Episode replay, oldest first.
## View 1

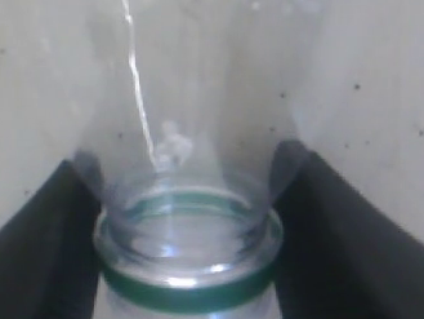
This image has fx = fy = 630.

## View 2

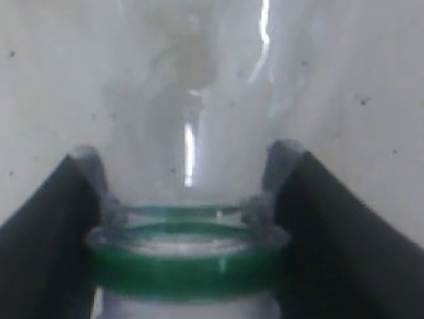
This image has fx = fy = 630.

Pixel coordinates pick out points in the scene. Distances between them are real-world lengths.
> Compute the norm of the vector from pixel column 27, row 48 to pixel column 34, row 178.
0.031 meters
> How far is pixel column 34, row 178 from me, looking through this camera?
0.152 meters
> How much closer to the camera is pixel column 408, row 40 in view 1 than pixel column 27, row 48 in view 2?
0.025 meters
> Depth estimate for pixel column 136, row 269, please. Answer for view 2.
0.101 meters
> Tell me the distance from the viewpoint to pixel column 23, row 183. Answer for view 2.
0.153 meters
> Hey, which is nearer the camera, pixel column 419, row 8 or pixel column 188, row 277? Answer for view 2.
pixel column 188, row 277
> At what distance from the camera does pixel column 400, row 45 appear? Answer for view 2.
0.135 meters
